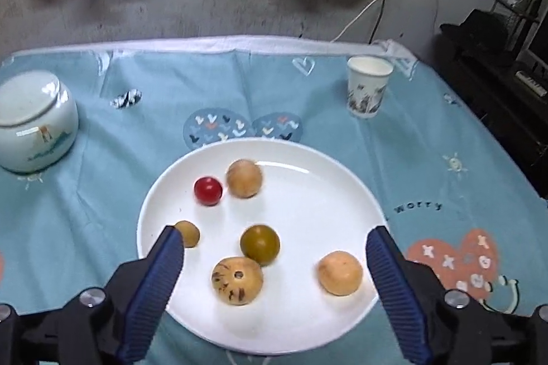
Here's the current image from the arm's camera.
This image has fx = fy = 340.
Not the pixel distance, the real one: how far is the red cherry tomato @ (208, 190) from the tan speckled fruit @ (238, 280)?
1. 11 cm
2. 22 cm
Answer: 1
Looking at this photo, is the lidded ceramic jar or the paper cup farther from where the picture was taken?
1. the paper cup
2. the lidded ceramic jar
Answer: 1
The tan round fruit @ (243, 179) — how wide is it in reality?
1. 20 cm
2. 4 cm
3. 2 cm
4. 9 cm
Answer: 2
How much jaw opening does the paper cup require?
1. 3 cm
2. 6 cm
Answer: 2
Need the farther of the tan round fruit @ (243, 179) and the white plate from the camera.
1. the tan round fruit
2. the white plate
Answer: 1
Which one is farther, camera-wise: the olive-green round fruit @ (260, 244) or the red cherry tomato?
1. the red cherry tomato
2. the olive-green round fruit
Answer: 1
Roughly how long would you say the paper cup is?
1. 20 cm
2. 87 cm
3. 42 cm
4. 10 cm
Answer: 4
